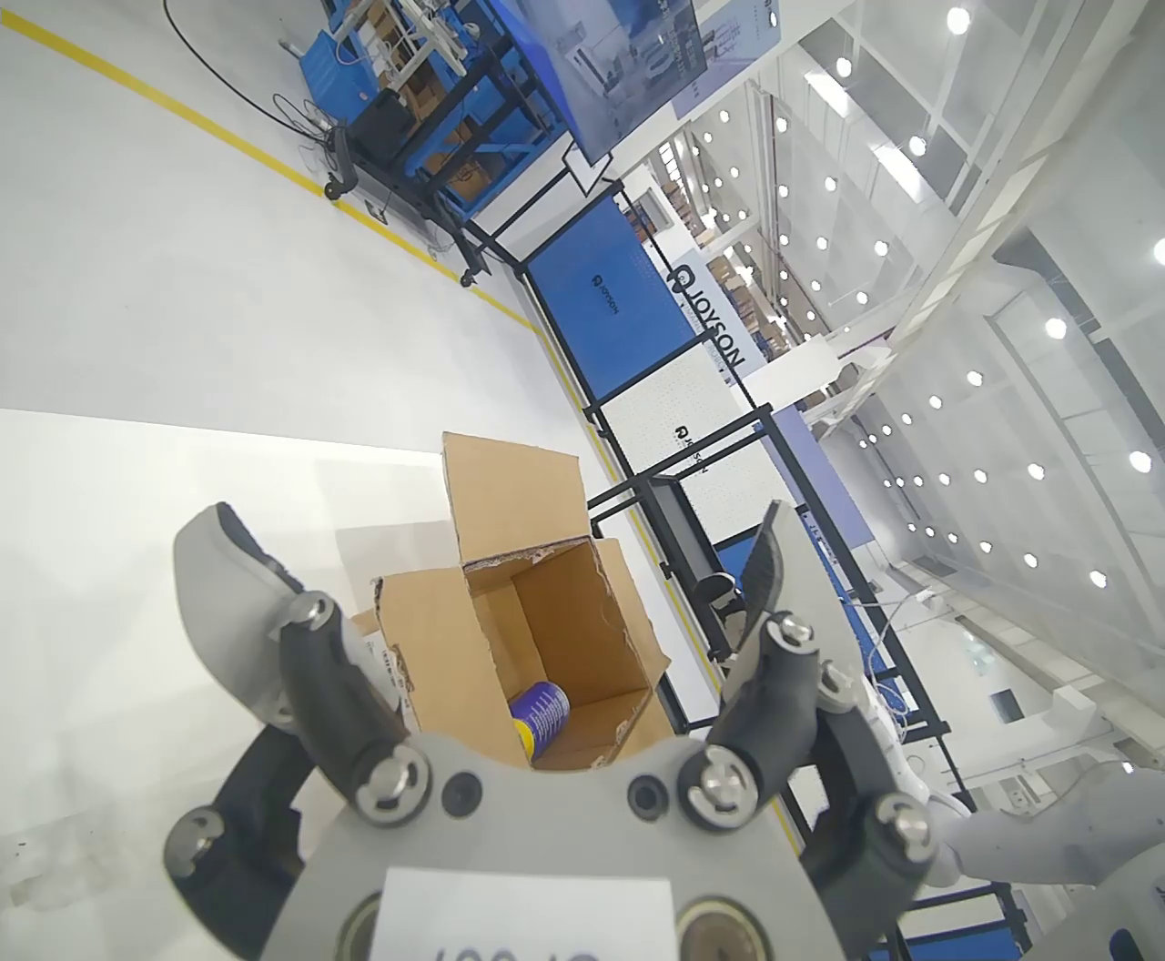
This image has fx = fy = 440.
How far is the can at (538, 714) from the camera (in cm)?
50.6
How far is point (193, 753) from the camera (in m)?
0.28
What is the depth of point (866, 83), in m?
3.32
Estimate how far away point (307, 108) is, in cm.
216.1
